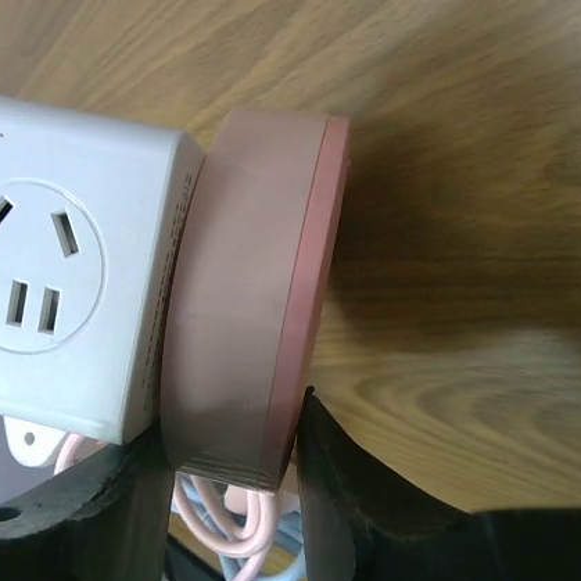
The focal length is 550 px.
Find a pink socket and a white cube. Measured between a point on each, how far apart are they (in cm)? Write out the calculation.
Pink socket: pixel (240, 291), depth ≈ 10.5 cm
White cube: pixel (18, 257), depth ≈ 9.9 cm
Difference across the image ≈ 4.1 cm
Depth difference = 10.5 - 9.9 = 0.6 cm
Distance = sqrt(difference across the image^2 + depth difference^2) = sqrt(4.1^2 + 0.6^2) = 4.1 cm
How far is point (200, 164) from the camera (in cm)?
10.9
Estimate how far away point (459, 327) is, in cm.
16.2
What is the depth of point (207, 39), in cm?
20.4
